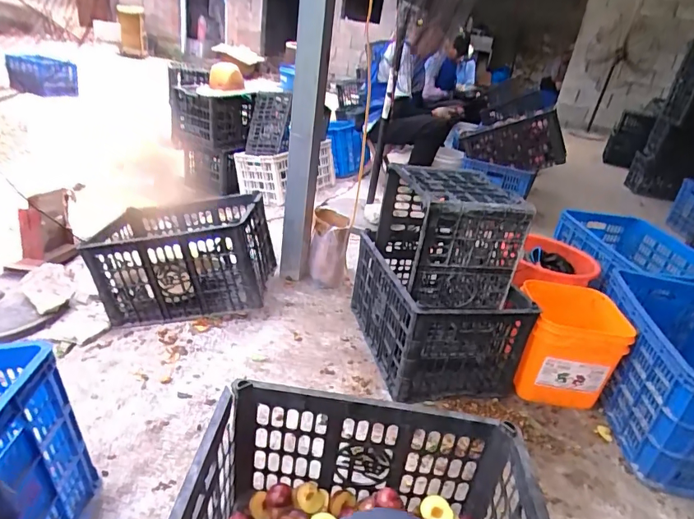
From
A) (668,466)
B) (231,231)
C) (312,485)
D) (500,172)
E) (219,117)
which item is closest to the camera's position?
(312,485)

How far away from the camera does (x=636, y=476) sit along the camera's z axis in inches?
41.42

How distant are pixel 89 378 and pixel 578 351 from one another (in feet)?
4.049

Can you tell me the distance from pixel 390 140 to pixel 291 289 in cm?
155.3

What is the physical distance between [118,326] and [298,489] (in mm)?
843

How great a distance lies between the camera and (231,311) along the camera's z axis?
1.409 metres

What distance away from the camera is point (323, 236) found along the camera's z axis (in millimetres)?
1555

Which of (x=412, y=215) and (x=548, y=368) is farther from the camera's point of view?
(x=412, y=215)

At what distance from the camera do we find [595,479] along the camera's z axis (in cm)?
104.2

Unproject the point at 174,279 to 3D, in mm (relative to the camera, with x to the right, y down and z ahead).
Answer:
(-512, 60, 1367)

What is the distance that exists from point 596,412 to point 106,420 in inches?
48.05

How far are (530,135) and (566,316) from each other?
1.396 metres

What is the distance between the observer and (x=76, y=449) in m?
0.794

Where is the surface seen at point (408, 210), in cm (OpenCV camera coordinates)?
(18.6, -14.9, 139.7)

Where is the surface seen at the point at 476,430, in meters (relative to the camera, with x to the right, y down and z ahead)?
(0.218, 0.289, 0.776)

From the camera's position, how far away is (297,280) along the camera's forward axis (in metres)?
1.662

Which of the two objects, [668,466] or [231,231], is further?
[231,231]

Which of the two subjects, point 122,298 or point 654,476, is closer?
point 654,476

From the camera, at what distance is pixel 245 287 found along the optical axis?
139.0 centimetres

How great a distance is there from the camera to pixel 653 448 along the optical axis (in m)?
1.022

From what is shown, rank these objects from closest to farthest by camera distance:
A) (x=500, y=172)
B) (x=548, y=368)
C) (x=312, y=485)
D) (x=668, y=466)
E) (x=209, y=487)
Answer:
(x=209, y=487), (x=312, y=485), (x=668, y=466), (x=548, y=368), (x=500, y=172)

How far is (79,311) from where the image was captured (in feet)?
4.942

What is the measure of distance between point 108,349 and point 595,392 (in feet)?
4.370
